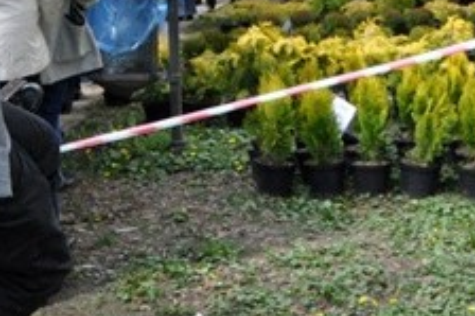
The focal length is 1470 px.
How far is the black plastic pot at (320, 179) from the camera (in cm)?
604.3
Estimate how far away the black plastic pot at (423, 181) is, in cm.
597.3
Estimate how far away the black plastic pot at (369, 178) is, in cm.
603.1
